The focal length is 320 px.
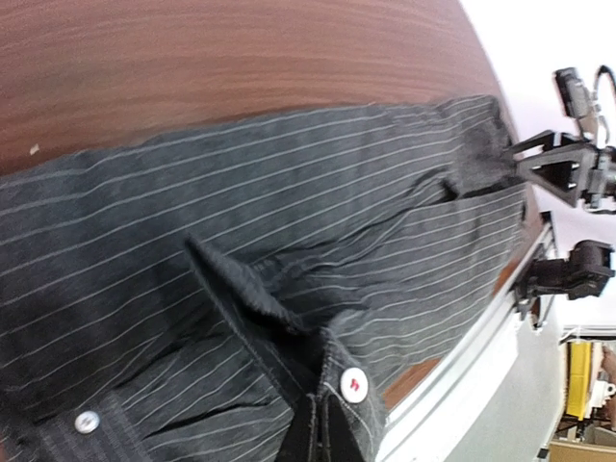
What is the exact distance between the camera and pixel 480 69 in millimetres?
483

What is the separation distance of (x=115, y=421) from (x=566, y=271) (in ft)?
1.94

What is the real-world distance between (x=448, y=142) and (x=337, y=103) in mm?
131

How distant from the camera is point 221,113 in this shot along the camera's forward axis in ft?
0.67

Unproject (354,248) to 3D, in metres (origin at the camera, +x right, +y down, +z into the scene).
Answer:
(0.028, 0.006, 0.235)

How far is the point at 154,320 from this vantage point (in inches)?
5.92

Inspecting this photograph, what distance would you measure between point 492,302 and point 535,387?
0.30 meters

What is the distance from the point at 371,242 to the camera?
0.24m

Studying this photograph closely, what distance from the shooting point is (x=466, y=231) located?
0.30m

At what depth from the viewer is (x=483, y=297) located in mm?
299

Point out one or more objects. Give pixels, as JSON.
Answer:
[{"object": "white button", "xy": [355, 384]}]

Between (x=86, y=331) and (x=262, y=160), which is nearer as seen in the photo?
(x=86, y=331)

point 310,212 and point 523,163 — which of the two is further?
point 523,163

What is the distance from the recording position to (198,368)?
0.16 m

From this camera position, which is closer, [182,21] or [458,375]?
[182,21]

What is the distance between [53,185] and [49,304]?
5.3 cm

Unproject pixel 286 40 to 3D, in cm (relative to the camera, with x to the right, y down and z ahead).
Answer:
(-2.6, -17.3, 24.3)

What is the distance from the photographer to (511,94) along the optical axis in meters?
0.56
